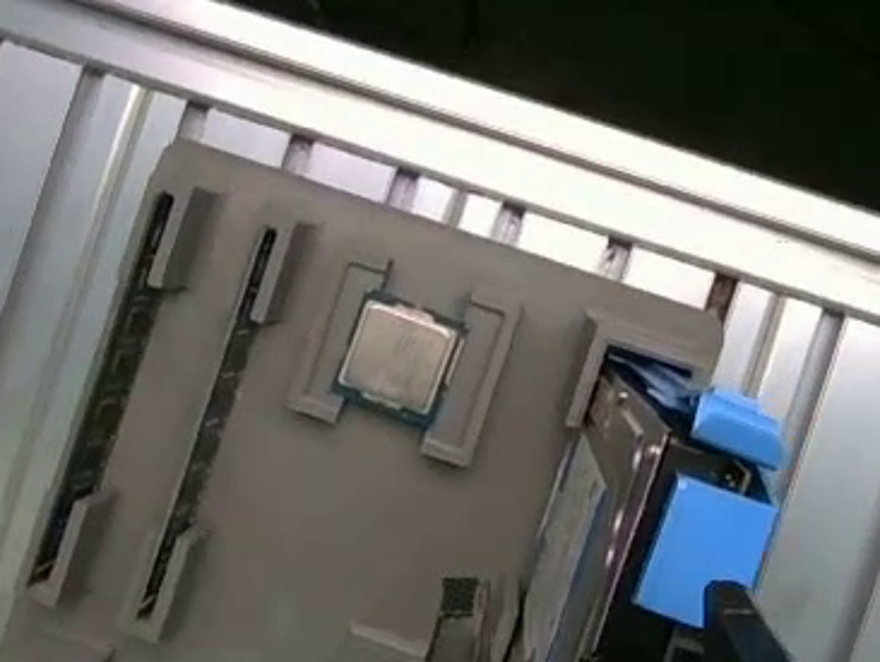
Prompt: A card covers exactly one half of the image, right or left. Which half must it be if the disk is showing?
Response: left

Prompt: To shift the view from the disk toward the processor chip at x=400, y=359, should the camera pan left or right?
Response: left

Prompt: If the picture loses rows of pixels from its bottom, does the disk outlast the processor chip at x=400, y=359?
Response: no

Prompt: Treating the picture as a map oriented with south at the top, which is further south: the processor chip at x=400, y=359 or the disk?
Response: the processor chip

